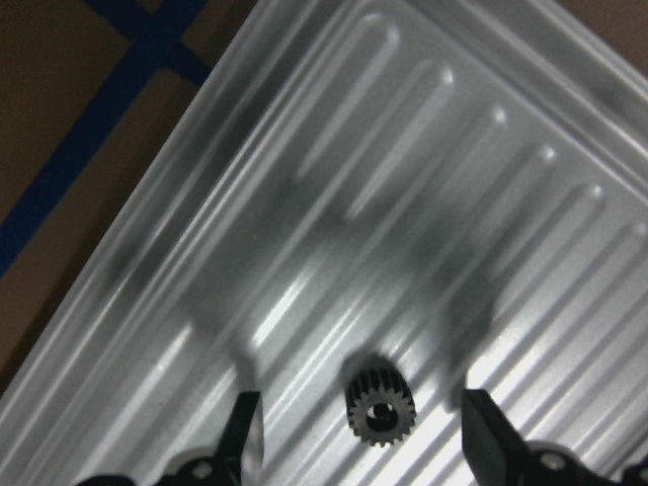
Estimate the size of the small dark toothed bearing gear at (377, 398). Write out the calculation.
True size ≈ 2.2 cm
Edges: (372, 369), (387, 442)
Size in the image = √((387 - 372)² + (442 - 369)²) = 75 px
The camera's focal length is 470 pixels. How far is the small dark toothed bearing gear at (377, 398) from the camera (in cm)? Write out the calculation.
Distance = focal length · true size / size in the image = 470 · 2.2 / 75 = 13.8 cm
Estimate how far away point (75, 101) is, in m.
0.141
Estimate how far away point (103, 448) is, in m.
0.160
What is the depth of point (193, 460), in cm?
11.2
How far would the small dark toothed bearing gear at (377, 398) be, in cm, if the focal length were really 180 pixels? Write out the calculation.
Distance = focal length · true size / size in the image = 180 · 2.2 / 75 = 5.3 cm
